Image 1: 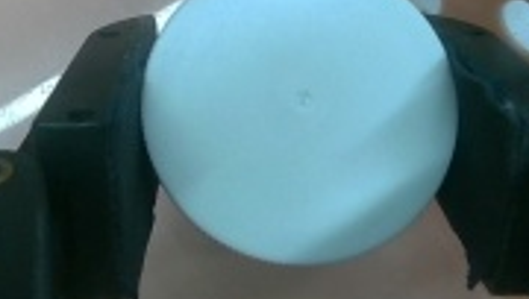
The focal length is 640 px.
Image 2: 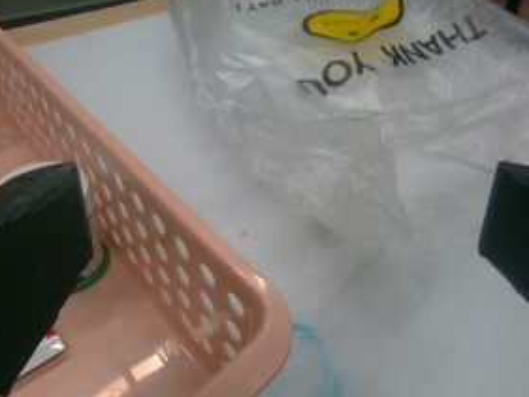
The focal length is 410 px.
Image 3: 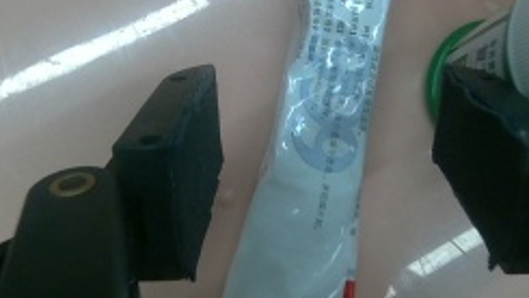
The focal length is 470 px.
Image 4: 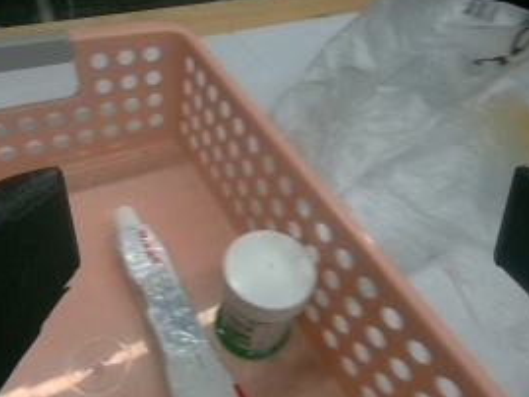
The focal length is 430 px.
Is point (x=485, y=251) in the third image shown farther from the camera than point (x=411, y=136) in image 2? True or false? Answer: false
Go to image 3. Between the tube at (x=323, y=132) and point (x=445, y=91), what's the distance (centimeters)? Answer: 3.2 cm
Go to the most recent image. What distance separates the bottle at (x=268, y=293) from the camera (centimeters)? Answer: 17.5 cm
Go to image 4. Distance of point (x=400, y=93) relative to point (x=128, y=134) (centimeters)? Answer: 23.7 cm
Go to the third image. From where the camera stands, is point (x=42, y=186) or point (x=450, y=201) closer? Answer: point (x=42, y=186)
